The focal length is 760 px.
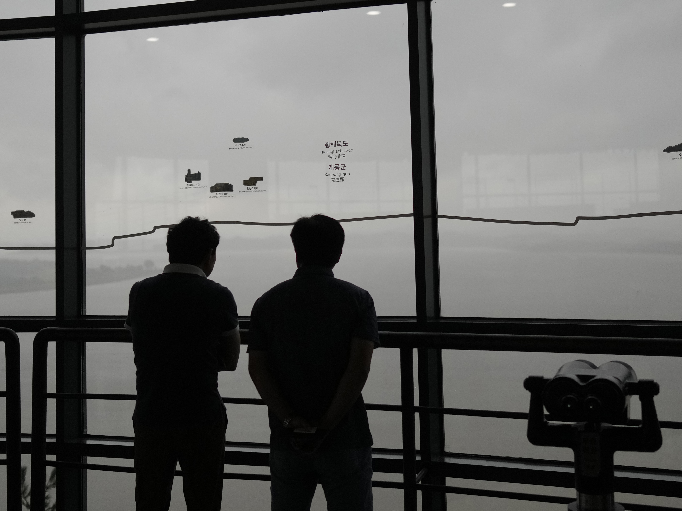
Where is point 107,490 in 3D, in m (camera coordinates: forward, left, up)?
(3.44, 1.06, -1.06)

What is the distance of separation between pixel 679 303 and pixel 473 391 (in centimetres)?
83

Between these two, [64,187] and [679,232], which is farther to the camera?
[64,187]

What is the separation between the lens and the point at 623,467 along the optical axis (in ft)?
8.72

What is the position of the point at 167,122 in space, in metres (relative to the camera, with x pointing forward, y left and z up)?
(3.49, 0.80, 0.61)

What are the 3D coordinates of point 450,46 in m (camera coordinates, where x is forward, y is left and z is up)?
(3.11, -0.44, 0.85)

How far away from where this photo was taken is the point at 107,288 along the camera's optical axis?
354cm

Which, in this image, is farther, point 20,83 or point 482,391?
point 20,83

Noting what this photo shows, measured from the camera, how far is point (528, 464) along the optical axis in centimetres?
289

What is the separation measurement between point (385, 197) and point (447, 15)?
78 centimetres

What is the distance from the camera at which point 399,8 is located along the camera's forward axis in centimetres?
322

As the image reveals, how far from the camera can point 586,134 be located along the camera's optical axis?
2.94 meters

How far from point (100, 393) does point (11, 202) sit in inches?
43.1

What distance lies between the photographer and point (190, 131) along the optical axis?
3.47 m

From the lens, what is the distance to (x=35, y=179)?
11.9 ft

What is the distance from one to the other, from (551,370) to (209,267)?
4.51 ft

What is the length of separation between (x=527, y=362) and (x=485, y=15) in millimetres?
1394

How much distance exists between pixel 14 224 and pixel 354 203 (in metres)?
1.66

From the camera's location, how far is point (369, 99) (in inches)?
128

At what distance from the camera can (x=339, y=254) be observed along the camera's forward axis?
231cm

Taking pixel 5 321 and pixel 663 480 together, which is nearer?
pixel 663 480
